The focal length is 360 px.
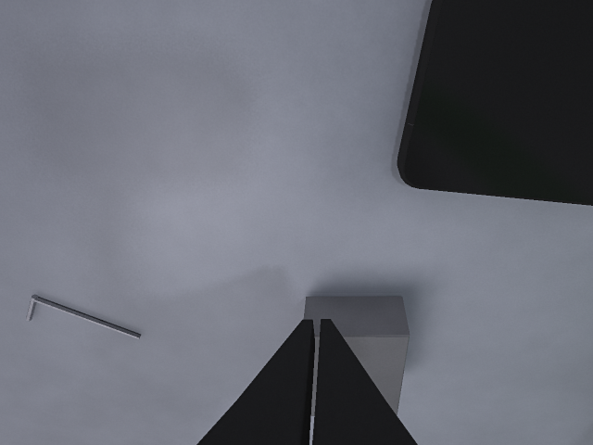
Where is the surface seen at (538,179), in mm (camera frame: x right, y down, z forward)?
(96, -17, 134)

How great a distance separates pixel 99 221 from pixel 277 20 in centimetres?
12.2

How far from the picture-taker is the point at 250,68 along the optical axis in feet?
0.431

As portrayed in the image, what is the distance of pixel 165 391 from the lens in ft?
0.854

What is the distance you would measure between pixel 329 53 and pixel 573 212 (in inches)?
5.01

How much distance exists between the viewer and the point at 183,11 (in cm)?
12.4

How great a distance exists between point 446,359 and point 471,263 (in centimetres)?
7.8

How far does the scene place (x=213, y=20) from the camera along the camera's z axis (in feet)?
0.407

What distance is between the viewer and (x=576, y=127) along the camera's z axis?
121 millimetres

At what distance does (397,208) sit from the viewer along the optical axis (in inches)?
6.20

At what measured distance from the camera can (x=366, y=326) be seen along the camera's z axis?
17.3 centimetres

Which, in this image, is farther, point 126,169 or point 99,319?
point 99,319

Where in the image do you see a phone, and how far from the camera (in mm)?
(573,103), 117 mm

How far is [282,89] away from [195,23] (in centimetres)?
3.5

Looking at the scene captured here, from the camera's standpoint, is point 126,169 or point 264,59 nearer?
point 264,59

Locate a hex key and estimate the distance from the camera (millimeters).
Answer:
(77,314), 216 millimeters

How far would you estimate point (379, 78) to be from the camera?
128 millimetres

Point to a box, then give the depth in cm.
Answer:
(367,337), 16.9 cm

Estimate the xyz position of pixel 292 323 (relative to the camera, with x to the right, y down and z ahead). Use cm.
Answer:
(-0.2, 5.8, 20.8)
